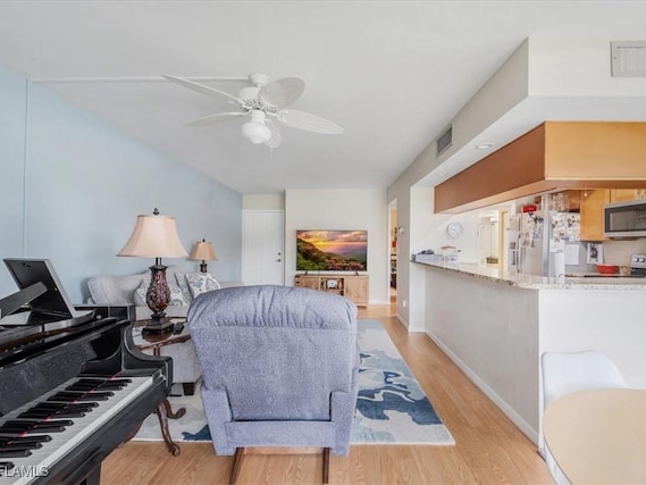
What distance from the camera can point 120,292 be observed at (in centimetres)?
283

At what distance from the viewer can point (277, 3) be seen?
58.9 inches

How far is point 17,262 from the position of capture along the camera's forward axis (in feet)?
3.86

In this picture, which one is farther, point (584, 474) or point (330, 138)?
point (330, 138)

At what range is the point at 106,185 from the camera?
3051 millimetres

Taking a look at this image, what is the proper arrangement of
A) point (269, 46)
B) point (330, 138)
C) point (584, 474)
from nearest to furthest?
1. point (584, 474)
2. point (269, 46)
3. point (330, 138)

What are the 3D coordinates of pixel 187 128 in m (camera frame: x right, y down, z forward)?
(-1.34, -1.14, 3.16)

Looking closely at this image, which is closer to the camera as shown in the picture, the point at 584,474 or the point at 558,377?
the point at 584,474

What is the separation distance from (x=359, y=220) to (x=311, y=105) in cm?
391

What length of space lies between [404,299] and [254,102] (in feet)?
12.1

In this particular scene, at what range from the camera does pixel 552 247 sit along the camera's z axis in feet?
11.6

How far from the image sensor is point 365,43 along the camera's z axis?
175 centimetres

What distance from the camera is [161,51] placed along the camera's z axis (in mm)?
1901

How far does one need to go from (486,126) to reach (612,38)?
723 mm

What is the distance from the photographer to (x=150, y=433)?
6.59 feet

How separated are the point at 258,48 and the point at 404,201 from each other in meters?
3.44

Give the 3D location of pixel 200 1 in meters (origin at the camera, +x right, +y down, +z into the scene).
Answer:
(-0.58, -1.15, 1.50)

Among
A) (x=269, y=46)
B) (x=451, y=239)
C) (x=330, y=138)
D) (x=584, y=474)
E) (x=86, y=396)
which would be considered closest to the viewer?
(x=584, y=474)

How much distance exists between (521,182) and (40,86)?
11.9 ft

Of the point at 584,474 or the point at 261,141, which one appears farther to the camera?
the point at 261,141

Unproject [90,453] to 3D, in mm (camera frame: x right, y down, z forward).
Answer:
(-639, 582, 880)

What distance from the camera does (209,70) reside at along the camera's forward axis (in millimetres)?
2086

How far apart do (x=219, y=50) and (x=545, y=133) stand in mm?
2117
